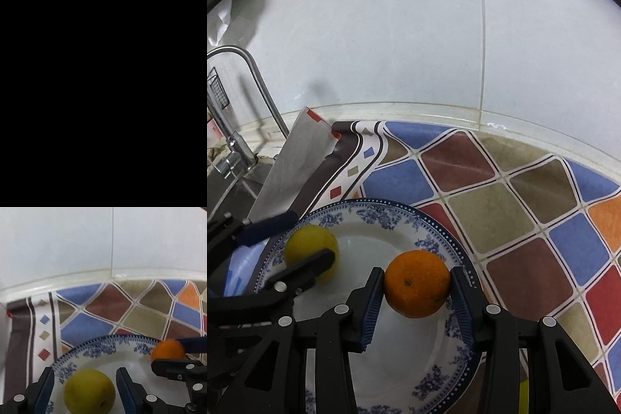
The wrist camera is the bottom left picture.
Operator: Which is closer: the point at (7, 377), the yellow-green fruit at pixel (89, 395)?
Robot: The yellow-green fruit at pixel (89, 395)
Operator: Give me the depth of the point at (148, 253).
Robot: 276 mm
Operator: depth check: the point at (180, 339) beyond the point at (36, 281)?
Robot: No
